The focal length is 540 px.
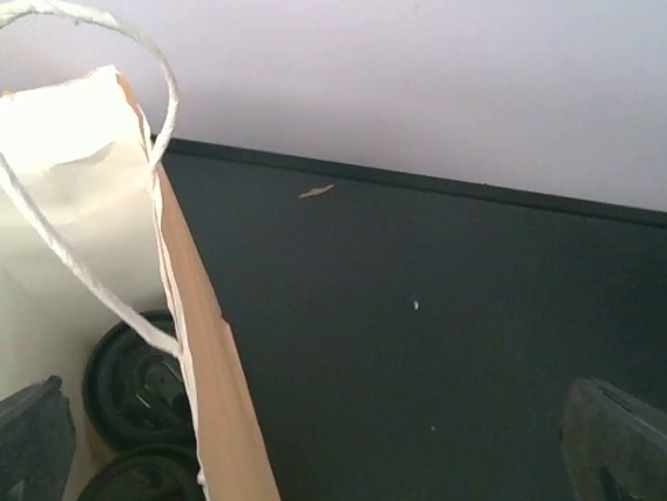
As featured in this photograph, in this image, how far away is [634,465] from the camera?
0.079 m

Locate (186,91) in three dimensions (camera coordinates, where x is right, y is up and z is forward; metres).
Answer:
(-0.160, 0.172, 0.567)

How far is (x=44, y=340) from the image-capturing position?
32.6cm

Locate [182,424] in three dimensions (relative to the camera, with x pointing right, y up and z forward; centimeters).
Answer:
(-8.6, -9.9, 30.5)

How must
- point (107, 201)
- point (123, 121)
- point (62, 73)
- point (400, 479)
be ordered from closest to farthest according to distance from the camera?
1. point (123, 121)
2. point (107, 201)
3. point (400, 479)
4. point (62, 73)

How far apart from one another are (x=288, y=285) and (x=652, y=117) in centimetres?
38.4

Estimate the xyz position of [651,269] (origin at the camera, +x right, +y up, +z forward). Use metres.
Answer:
(0.317, -0.018, 0.556)

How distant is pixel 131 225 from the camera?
12.29 inches

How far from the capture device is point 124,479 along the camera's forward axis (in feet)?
0.919

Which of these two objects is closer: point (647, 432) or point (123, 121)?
point (647, 432)

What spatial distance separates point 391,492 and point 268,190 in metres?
0.313

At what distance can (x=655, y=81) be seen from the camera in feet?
1.618

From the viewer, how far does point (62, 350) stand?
34.6 cm

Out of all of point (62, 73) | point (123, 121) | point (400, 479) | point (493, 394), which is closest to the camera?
point (123, 121)

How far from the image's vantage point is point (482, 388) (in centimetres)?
46.5

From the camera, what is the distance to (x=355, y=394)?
452 mm

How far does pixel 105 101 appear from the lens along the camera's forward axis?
249 millimetres

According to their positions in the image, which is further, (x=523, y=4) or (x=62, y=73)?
(x=62, y=73)

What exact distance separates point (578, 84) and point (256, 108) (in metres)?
0.319

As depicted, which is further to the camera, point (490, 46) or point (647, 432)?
point (490, 46)

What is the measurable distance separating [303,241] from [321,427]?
0.182 metres

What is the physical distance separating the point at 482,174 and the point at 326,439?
1.136 feet

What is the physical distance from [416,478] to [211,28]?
1.415ft
